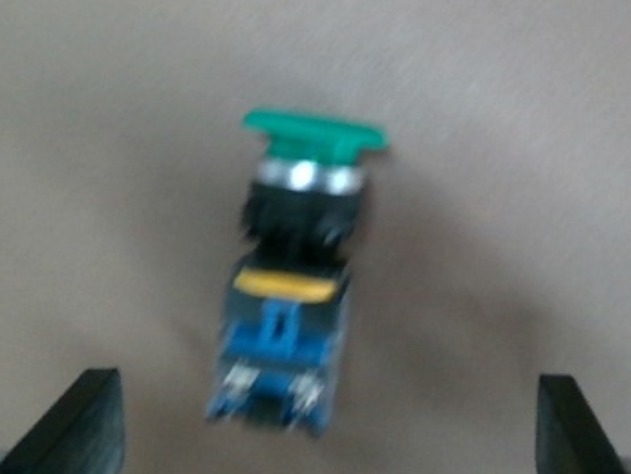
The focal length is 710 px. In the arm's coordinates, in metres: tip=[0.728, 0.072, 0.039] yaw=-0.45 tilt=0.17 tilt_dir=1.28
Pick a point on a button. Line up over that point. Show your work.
Button: at (291, 269)
Spot straight below the gripper: (341, 373)
Error right in the picture ~ -0.011 m
Error up in the picture ~ 0.028 m
Picture right, in the arm's axes = (cos(yaw), sin(yaw)) = (cos(-0.45), sin(-0.45)) = (0.900, -0.435)
Picture up, in the arm's axes = (-sin(yaw), cos(yaw)) = (0.435, 0.900)
Move = error right * picture right + error up * picture up = -0.011 * (0.900, -0.435) + 0.028 * (0.435, 0.900) = (0.002, 0.030) m
Target = tip + move = (0.728, 0.072) + (0.002, 0.030) = (0.730, 0.102) m
Length of the move = sqrt(0.002**2 + 0.030**2) = 0.030 m
Lined up already (within 0.02 m)? 0.030 >= 0.02, so no
